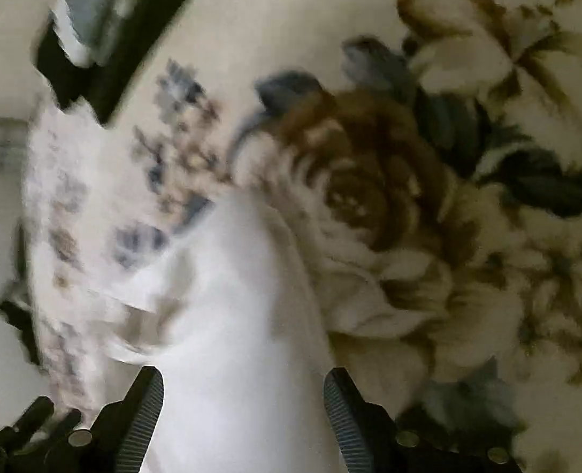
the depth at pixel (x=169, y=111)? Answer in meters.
0.291m

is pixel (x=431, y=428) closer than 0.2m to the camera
yes

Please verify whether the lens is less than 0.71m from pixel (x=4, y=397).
no

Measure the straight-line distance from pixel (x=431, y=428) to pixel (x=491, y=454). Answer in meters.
0.088m

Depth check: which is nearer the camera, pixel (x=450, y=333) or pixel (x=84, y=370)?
pixel (x=450, y=333)

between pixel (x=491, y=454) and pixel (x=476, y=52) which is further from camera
pixel (x=476, y=52)

